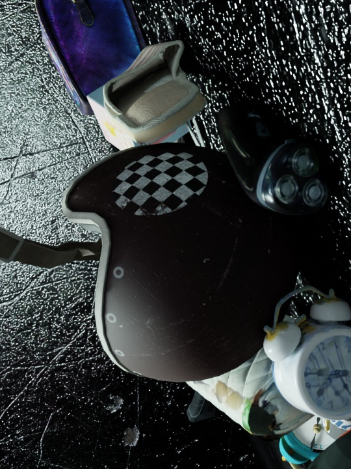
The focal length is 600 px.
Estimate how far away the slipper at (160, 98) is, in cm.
65.4
